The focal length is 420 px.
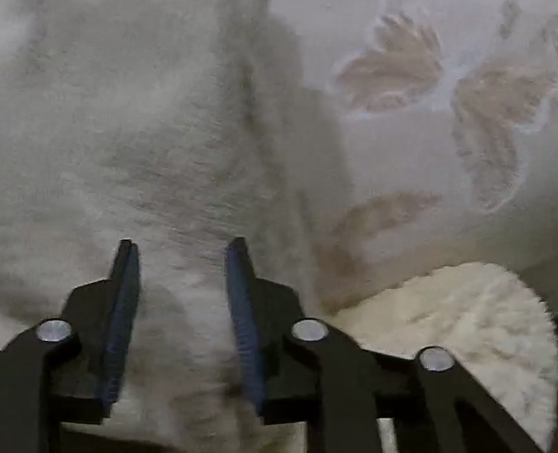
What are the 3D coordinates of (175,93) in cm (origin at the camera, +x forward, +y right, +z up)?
(14.6, -3.8, 4.9)

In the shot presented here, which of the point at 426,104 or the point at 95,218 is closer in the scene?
the point at 95,218

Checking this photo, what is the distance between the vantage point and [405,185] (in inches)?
7.78

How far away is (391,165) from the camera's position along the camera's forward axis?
20.0 centimetres

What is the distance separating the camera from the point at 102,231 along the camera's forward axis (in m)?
0.14

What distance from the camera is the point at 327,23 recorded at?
22.5cm

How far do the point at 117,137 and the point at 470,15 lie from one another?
0.22 metres

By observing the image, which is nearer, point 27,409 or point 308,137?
point 27,409

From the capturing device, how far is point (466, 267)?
0.19m

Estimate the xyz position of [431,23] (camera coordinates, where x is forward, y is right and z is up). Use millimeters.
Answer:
(219, 96, 112)

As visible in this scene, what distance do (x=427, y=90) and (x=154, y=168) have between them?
149 millimetres

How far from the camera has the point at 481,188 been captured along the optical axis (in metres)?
0.20

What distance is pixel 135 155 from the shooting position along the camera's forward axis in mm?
144

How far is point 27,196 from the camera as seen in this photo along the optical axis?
0.15 m

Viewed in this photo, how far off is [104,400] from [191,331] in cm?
6.8

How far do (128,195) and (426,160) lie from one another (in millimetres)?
140

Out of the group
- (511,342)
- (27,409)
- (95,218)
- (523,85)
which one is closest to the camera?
(27,409)
